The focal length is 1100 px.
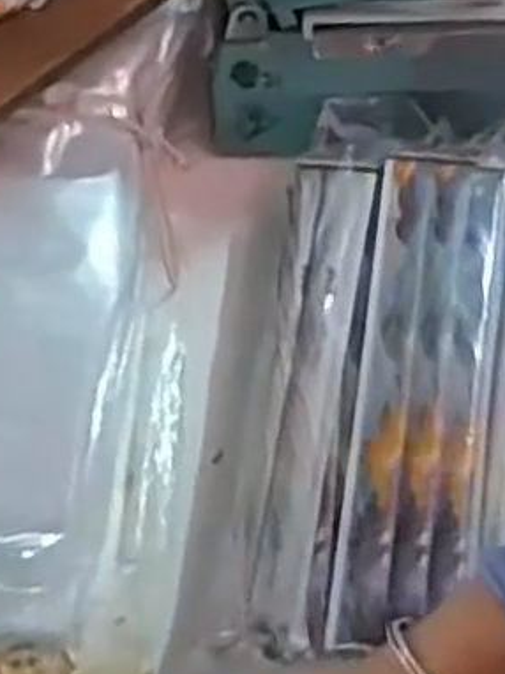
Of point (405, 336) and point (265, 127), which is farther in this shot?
point (265, 127)

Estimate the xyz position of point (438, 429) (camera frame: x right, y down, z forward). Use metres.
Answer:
(0.097, 0.048, 0.563)

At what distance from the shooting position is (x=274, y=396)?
593mm

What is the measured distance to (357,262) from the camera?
2.000ft

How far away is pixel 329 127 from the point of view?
0.65 metres

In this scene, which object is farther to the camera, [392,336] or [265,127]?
[265,127]

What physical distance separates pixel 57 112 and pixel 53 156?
0.095 ft

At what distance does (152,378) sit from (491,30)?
28.0 centimetres

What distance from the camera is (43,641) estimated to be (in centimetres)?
59.9

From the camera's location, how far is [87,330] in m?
0.57

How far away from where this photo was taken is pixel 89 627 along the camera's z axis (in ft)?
1.96

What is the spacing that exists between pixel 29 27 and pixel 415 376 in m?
0.26

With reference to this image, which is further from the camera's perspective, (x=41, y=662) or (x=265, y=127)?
(x=265, y=127)

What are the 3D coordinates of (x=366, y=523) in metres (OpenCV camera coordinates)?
(0.058, 0.094, 0.552)

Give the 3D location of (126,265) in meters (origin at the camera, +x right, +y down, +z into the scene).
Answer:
(-0.066, -0.038, 0.606)

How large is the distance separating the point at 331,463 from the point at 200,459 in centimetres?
9.2

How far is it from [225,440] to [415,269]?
0.479ft

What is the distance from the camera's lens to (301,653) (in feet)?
1.79

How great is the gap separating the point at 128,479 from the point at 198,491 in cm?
3.9

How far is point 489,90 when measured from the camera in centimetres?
63.6

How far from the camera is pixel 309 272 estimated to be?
61.6 centimetres
